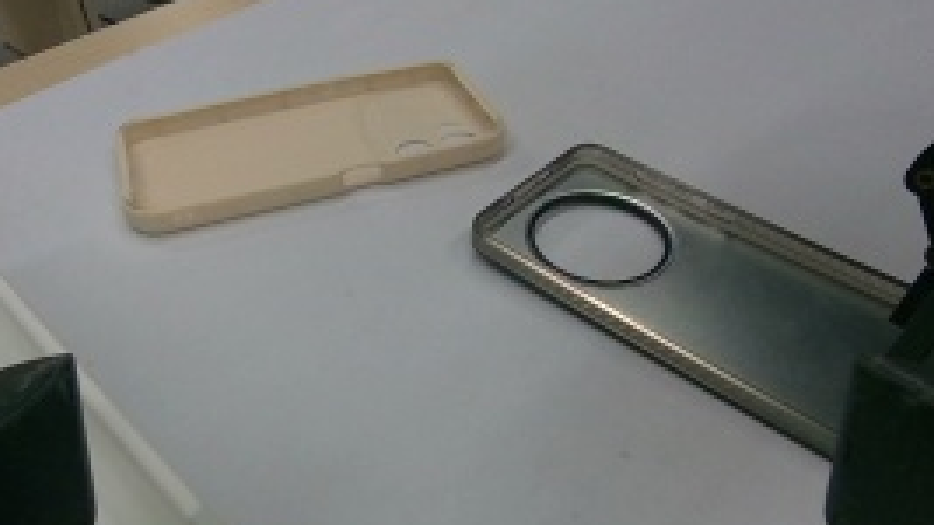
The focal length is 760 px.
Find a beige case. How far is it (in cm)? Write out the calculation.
Position in the image: (267, 152)
Opposite edges: (122, 183), (488, 105)
Size in pixels = sqrt((488 - 122)^2 + (183 - 105)^2) = 374 px
Actual size: about 17.1 cm
Distance from the camera = focal length * actual size / size in pixels = 760 * 17.1 / 374 = 34.7 cm
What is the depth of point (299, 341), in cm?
26.2
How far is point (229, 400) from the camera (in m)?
0.24
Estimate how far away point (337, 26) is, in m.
0.45
